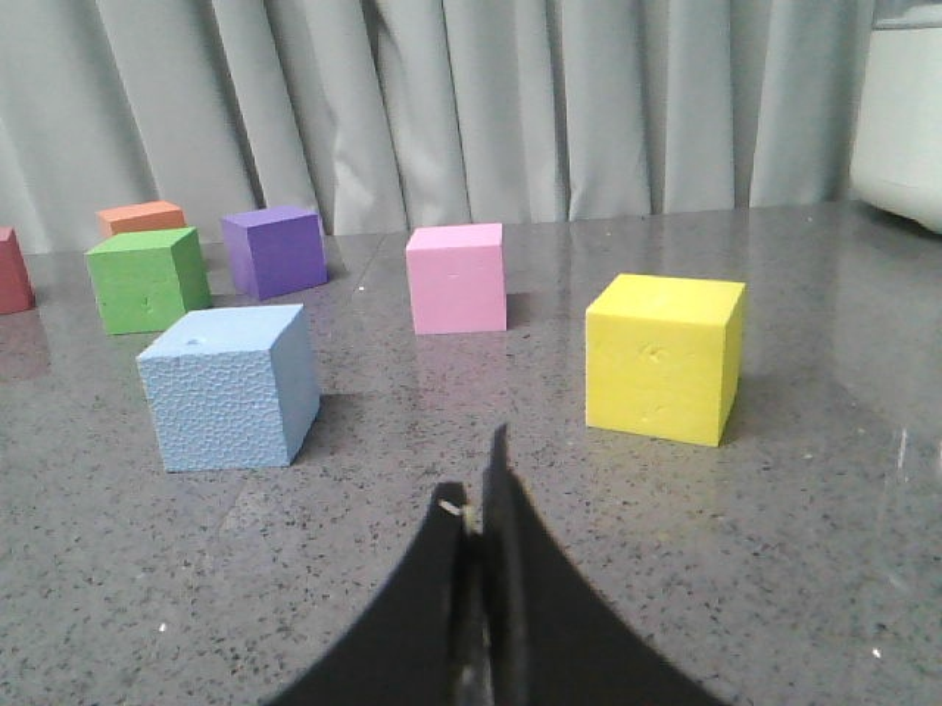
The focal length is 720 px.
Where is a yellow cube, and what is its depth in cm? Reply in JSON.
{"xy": [666, 359], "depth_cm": 32.3}
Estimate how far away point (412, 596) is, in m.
0.080
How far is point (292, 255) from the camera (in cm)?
58.7
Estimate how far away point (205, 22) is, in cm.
71.5
